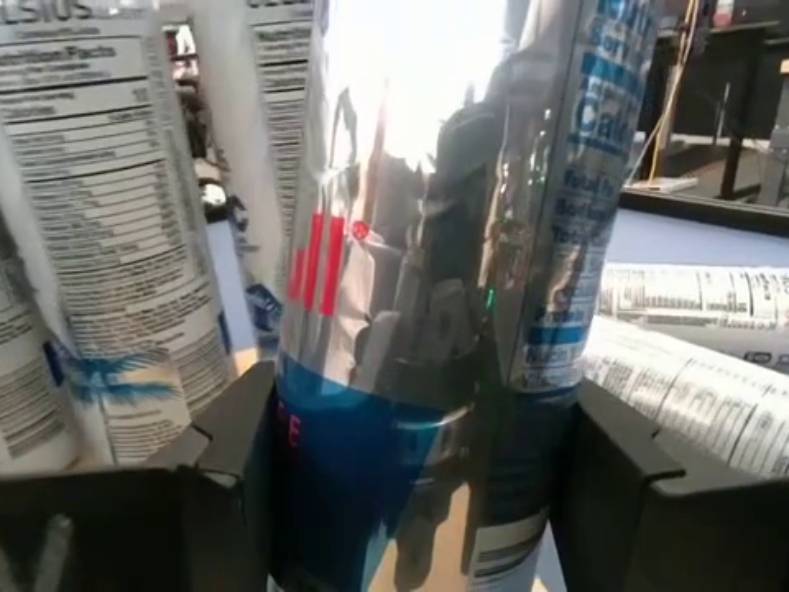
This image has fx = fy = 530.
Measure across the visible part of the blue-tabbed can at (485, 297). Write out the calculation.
True span ≈ 4.5 cm
Endpoints: (288, 276), (594, 309)
Span in pixels = √((594 - 288)² + (309 - 276)²) = 308 px
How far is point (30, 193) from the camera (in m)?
0.153
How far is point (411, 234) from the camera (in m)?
0.069
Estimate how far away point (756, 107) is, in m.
2.651
